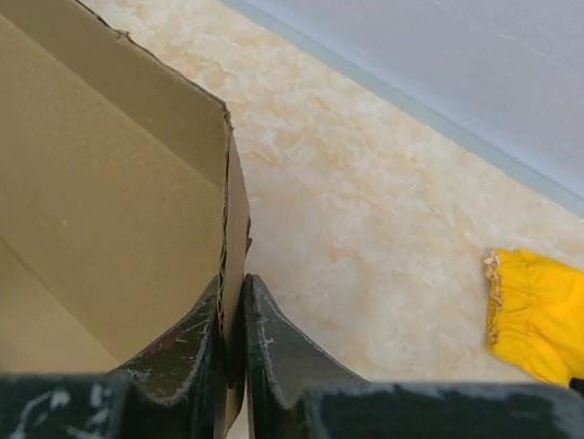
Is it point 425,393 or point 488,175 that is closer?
point 425,393

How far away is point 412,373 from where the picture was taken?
354 mm

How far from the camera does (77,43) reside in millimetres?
157

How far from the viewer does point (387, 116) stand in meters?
0.448

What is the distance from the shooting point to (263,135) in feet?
1.416

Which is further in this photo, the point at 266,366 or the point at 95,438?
the point at 266,366

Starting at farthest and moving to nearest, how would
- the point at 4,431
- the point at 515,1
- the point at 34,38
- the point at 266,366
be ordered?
the point at 515,1
the point at 34,38
the point at 266,366
the point at 4,431

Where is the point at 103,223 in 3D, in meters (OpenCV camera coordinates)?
(-0.088, 0.002, 0.214)

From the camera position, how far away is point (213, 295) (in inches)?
4.83

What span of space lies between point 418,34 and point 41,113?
0.339m

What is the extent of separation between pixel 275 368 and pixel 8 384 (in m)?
0.053

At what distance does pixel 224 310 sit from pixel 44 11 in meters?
0.128

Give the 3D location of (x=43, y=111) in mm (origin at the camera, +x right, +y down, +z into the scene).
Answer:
(-106, -46, 192)

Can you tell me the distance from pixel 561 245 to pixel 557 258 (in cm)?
1.3

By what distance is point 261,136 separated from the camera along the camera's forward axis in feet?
1.413

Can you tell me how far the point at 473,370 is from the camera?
0.358m

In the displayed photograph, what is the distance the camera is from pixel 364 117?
0.447m

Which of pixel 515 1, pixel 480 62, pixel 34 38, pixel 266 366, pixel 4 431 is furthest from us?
pixel 480 62

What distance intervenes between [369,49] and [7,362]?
1.374 ft

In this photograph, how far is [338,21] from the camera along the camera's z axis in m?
0.470

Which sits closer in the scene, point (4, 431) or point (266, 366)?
point (4, 431)

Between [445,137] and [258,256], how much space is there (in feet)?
0.672

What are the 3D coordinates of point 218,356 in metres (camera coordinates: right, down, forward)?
(-0.015, 0.028, 0.097)
